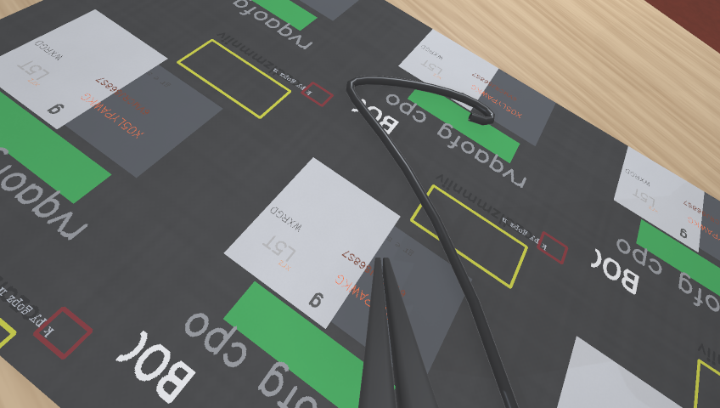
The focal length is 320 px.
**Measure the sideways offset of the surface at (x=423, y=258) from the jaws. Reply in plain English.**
The left/right displacement of the surface at (x=423, y=258) relative to the tool tip is 2.1 centimetres right.

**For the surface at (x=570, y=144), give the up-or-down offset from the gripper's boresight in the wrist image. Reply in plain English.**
According to the wrist camera, the surface at (x=570, y=144) sits relative to the claw's center line at 3.3 centimetres up.

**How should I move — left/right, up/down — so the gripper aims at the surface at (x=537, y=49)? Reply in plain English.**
The in-plane displacement between the gripper axis and the surface at (x=537, y=49) amounts to 12.5 centimetres right and 9.2 centimetres up.

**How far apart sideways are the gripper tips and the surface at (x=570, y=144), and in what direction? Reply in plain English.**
The left-right offset of the surface at (x=570, y=144) with respect to the end effector is 12.6 centimetres right.

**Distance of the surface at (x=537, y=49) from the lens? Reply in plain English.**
The camera is separated from the surface at (x=537, y=49) by 24.3 centimetres.

